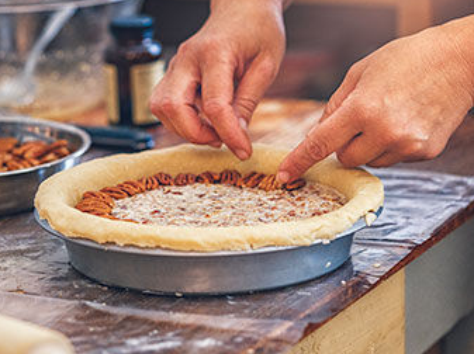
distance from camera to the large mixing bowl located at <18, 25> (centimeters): 149.6
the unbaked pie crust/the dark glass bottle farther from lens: dark glass bottle
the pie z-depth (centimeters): 109.1
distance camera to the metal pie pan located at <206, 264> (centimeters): 99.2
